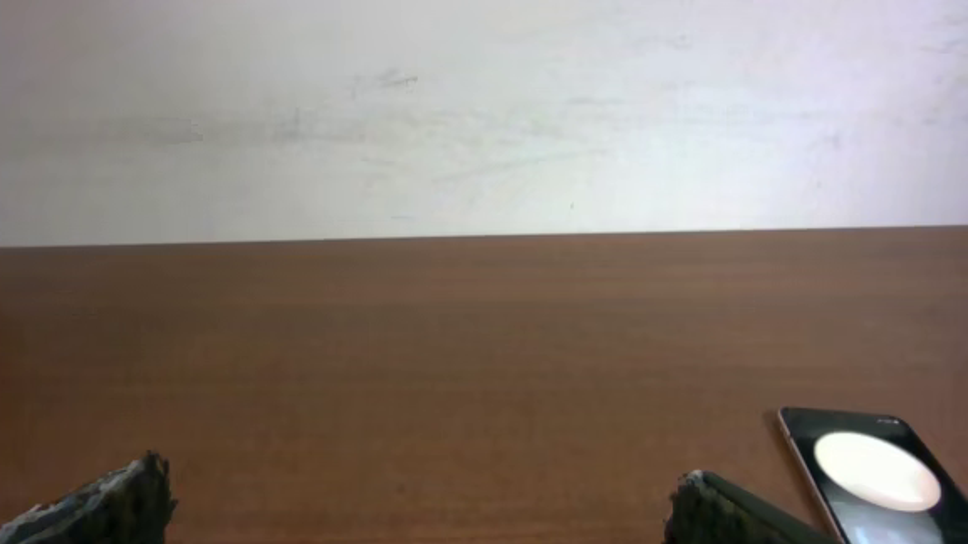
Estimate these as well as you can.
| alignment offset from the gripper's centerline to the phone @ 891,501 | 24.4 centimeters right / 14.7 centimeters down |
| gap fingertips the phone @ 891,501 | 31.8 centimeters |
